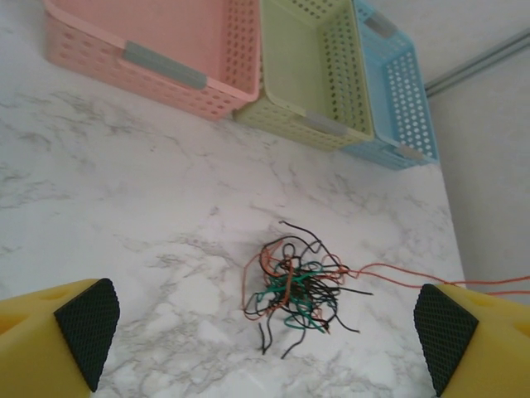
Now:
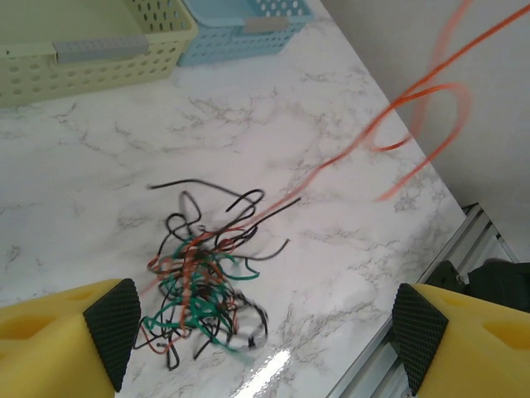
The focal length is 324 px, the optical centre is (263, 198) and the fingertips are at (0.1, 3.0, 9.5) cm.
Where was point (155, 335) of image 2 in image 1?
[260, 309]
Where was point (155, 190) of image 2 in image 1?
[294, 217]
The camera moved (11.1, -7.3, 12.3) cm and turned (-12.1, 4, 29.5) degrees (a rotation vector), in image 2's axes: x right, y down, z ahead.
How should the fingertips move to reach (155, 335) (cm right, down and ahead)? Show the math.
In image 1: (260, 309)
Lens distortion: small
Without the rotation = (260, 309) rotated by (12.1, -4, -29.5) degrees = (275, 233)
Shift in x = 275 - 155 = 120 px
Pixels from centre = 275 - 263 = 12 px
Depth = (focal length * move right - pixels from centre * move ahead) / shift = (324 * 11.1 - 12 * 12.3) / 120 = (3596.4 - 147.6) / 120 = 3448.8 / 120 = 28.7 cm
Right of the camera ~ -9.7 cm
Down from the camera ~ 12.3 cm
Offset = (right, down, depth) - fingertips = (-9.7, 12.3, 28.7) - (0.1, 3.0, 9.5) = (-9.8, 9.3, 19.2) cm
Would closing now pinch that exact spot? no
